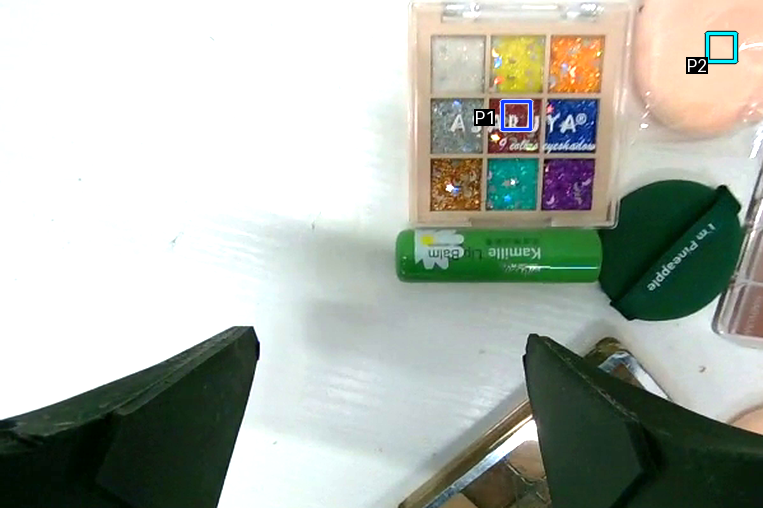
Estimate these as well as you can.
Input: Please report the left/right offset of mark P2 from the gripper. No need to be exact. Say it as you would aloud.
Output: Right eleven centimetres
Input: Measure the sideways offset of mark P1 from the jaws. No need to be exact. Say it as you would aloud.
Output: Right four centimetres
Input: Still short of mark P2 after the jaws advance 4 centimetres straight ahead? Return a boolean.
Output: True
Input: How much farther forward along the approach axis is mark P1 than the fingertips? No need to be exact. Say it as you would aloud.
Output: Seven centimetres
